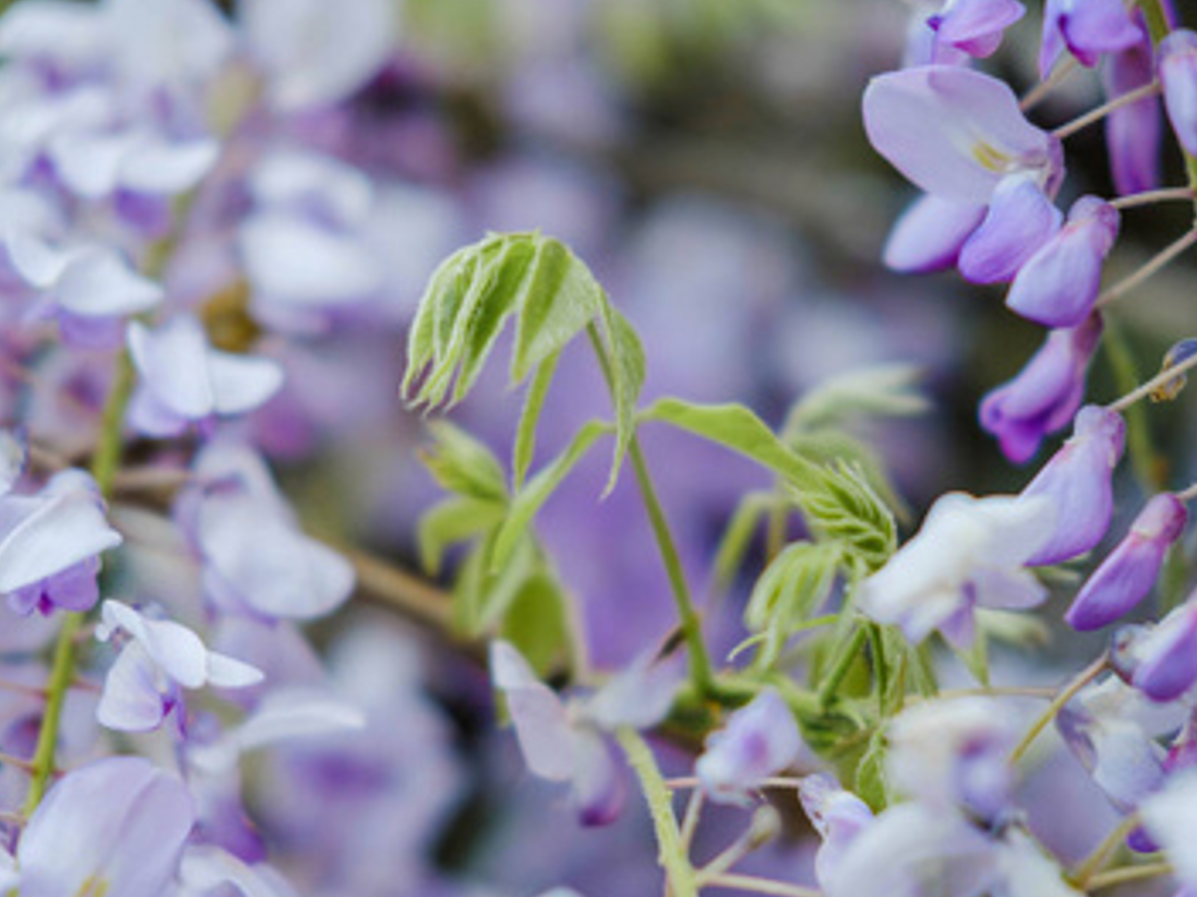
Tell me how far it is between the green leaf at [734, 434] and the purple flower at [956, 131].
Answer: 1.4 inches
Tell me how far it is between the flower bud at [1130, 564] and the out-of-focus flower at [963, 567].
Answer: 0.7 inches
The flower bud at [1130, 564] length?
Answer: 0.6 inches
